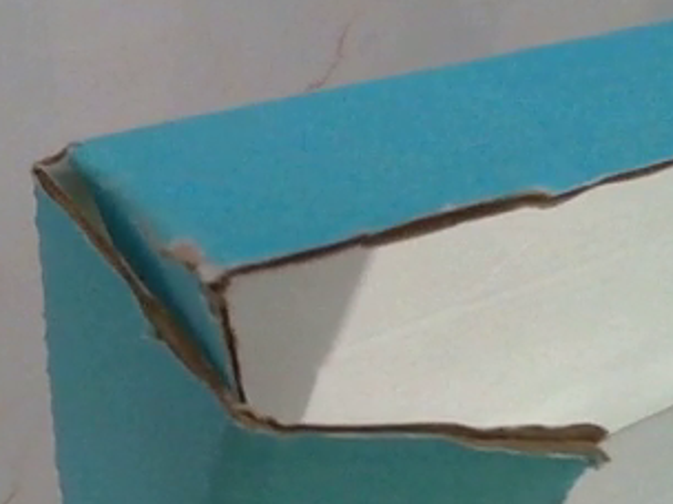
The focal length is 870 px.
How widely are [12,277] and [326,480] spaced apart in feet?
0.66

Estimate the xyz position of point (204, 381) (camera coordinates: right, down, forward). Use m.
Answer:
(-0.010, 0.010, 0.067)

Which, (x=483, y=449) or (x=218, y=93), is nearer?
(x=483, y=449)

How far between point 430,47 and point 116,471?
30.1cm

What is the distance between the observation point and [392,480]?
2.82 inches

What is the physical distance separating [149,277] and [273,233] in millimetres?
11

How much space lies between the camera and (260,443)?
2.58 inches

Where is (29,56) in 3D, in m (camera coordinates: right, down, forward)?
(-0.109, -0.069, 0.309)

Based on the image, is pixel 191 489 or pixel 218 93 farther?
pixel 218 93

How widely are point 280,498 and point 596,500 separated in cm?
19.6

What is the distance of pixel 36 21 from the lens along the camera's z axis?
0.32 metres

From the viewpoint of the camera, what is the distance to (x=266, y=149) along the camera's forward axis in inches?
3.14

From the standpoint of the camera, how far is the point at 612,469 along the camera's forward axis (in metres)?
0.25

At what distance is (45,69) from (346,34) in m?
0.12

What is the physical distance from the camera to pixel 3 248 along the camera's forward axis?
253 millimetres

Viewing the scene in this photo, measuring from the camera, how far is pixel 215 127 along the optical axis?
3.21 inches

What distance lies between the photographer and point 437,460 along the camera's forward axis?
0.07 meters

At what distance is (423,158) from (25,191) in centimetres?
21.3

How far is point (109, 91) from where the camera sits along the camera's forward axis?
1.006 ft

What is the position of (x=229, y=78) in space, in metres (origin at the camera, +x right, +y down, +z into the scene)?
(-0.040, -0.063, 0.325)
